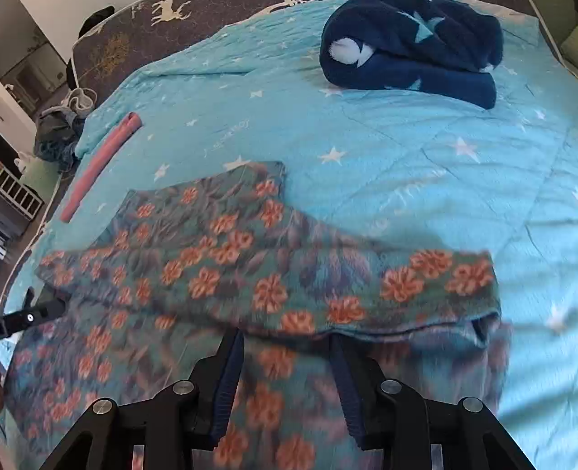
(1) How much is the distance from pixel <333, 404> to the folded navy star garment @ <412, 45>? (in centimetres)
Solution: I get 29.1 centimetres.
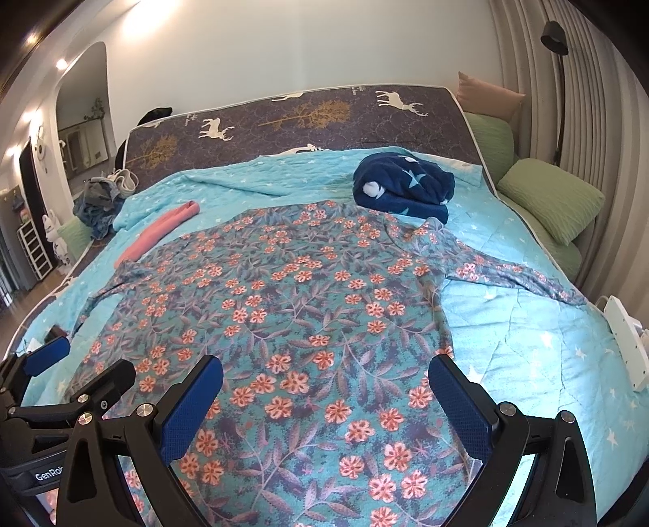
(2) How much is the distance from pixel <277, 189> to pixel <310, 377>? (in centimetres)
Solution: I get 74.7 centimetres.
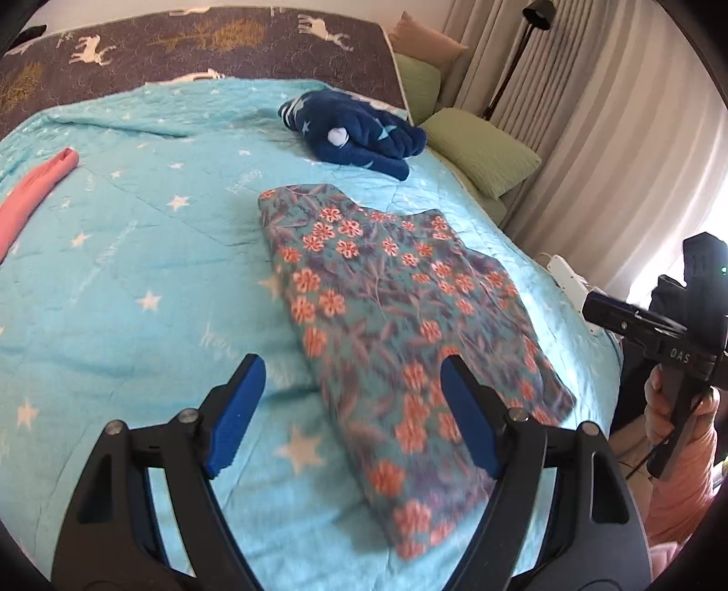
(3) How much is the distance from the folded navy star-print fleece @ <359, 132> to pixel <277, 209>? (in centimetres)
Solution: I get 22.8 centimetres.
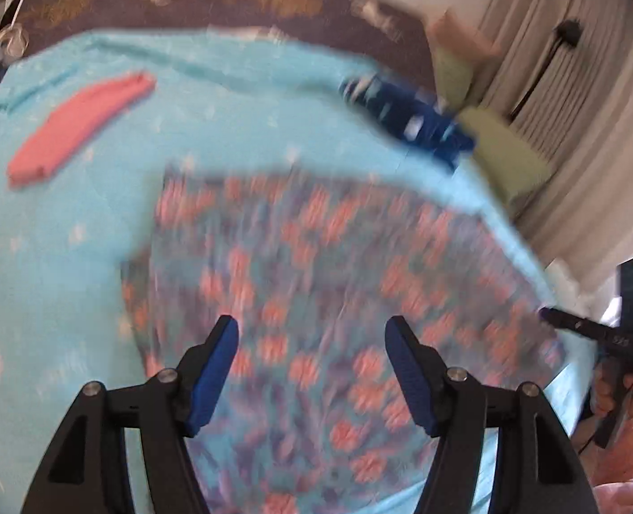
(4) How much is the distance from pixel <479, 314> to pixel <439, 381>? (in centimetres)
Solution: I get 20.2 centimetres.
